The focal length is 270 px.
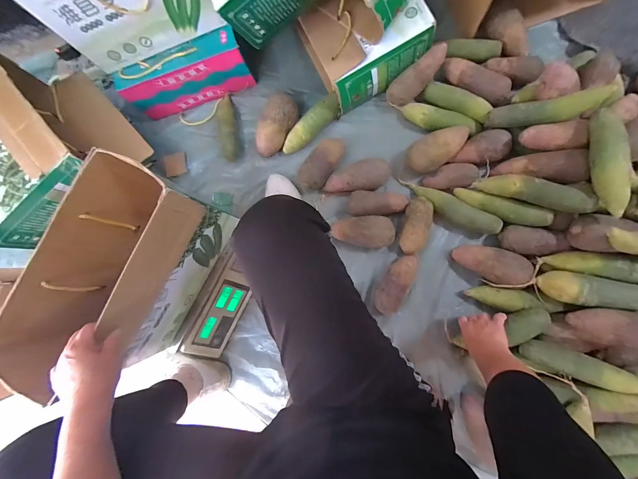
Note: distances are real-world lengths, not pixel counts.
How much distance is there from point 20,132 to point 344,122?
2.369 ft

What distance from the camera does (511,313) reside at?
61.7 cm

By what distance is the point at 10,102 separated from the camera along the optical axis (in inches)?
22.66

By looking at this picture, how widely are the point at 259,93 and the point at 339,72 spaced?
0.283 m

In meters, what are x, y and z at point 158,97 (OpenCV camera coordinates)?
(-0.446, -0.396, 0.758)

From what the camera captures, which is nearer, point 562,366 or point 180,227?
point 180,227

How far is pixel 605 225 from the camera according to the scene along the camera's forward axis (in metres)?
0.536

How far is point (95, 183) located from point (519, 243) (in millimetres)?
847

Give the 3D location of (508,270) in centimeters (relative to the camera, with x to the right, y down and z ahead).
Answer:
(42.5, 6.9, 61.1)

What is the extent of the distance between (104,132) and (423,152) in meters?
0.820

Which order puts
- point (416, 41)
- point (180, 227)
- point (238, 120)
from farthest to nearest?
point (238, 120)
point (416, 41)
point (180, 227)

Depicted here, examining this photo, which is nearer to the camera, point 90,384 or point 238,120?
point 90,384

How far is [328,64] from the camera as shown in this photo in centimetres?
65.3

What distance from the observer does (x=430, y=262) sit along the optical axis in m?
0.695

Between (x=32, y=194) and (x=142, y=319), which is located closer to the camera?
(x=142, y=319)

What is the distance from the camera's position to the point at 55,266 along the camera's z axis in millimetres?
442

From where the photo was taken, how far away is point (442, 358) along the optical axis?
2.224 ft

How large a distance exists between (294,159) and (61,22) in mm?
566

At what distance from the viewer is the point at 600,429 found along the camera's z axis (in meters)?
0.560

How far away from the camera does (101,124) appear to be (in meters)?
0.721

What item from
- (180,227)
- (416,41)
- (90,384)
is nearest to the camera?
(90,384)

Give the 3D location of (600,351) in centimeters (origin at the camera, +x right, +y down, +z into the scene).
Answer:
(61.4, 24.4, 59.4)

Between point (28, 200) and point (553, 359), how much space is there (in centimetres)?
113.0
